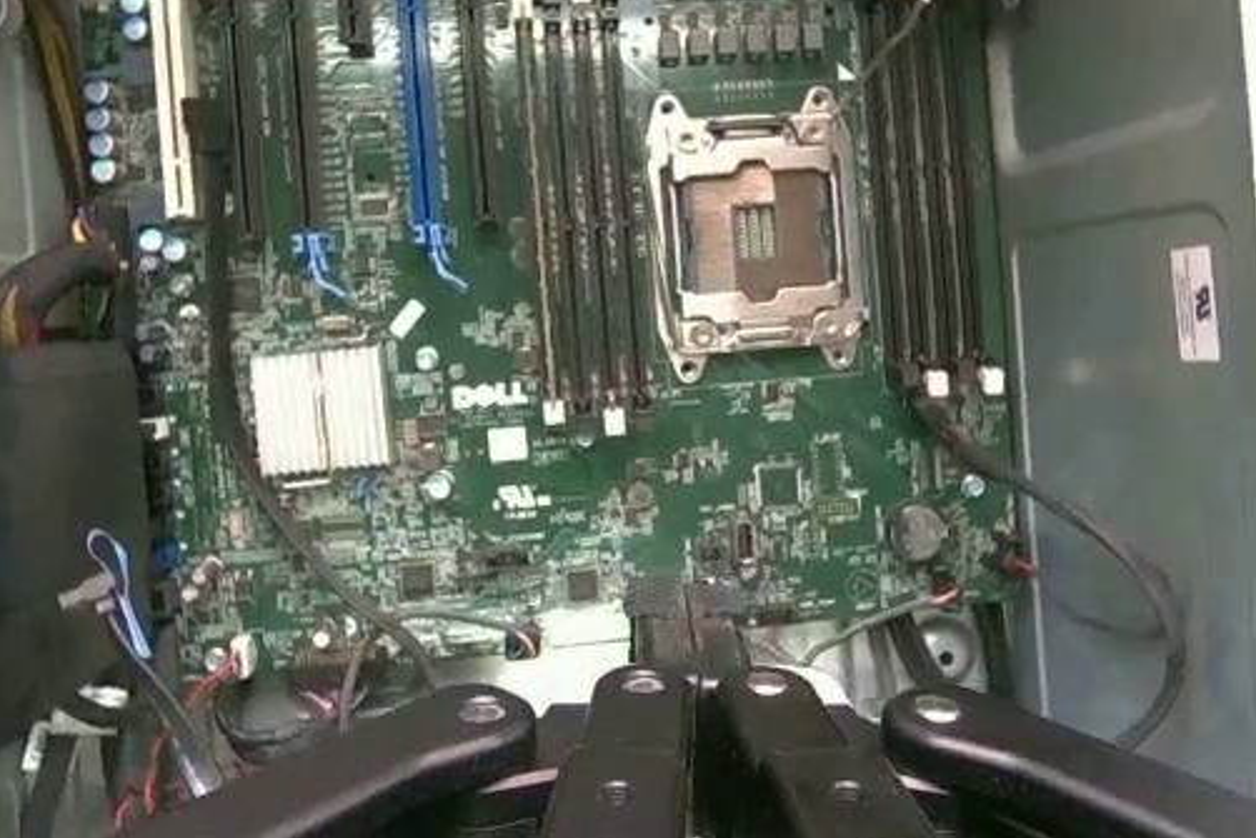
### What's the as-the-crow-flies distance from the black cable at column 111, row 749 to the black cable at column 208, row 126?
0.202 meters

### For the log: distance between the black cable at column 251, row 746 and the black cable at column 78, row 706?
0.078 meters

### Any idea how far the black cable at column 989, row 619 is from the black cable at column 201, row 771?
0.282 meters

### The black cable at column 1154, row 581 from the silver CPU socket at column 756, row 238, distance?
0.166 meters

